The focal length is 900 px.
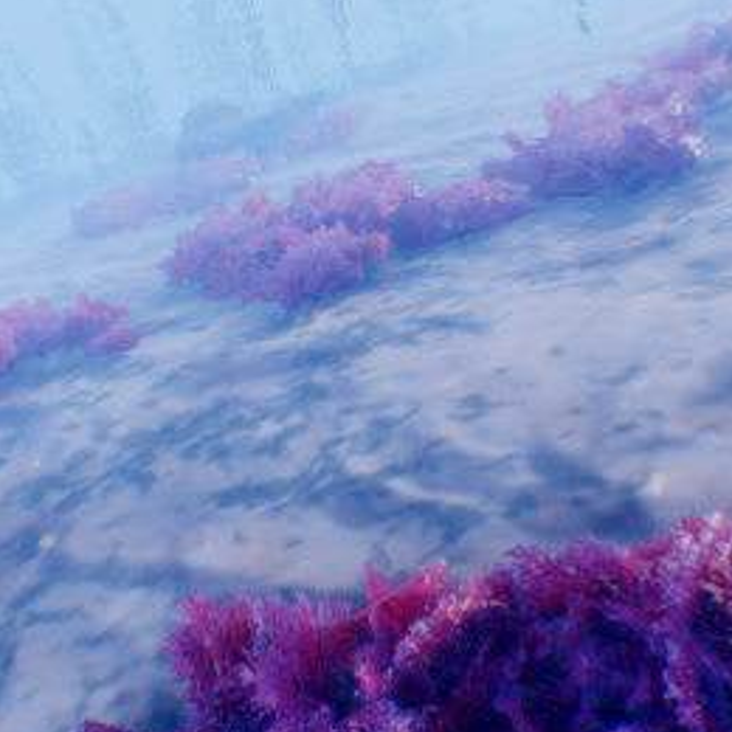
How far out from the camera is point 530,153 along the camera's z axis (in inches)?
331

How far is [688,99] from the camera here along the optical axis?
29.6 ft

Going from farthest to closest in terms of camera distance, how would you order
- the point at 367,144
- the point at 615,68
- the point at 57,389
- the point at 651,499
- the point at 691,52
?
1. the point at 367,144
2. the point at 615,68
3. the point at 691,52
4. the point at 57,389
5. the point at 651,499

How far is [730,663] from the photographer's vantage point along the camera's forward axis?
274cm

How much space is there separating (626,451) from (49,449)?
432cm

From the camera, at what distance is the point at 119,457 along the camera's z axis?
6.03m

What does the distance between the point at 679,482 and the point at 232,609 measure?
1852 mm

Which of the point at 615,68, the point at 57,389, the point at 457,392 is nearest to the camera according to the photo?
the point at 457,392

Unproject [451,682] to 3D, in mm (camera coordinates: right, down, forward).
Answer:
(276, 1045, 3251)

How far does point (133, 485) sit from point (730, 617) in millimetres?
3675

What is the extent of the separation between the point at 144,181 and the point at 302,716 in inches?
752

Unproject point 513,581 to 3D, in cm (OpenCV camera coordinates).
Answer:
(47, 69, 314)

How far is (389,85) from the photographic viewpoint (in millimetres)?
28072

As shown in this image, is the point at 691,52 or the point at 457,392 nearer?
the point at 457,392

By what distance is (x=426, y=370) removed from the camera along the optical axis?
5.66 metres

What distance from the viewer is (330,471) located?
4.90 m

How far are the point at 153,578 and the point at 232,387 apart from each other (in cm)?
218

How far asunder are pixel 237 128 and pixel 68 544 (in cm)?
1752

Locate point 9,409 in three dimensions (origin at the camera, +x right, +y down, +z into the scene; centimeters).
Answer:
(-320, 35, 797)

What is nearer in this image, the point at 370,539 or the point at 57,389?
the point at 370,539

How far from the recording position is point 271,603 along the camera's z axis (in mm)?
3269

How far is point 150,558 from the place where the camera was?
476 centimetres

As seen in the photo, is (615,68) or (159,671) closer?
(159,671)
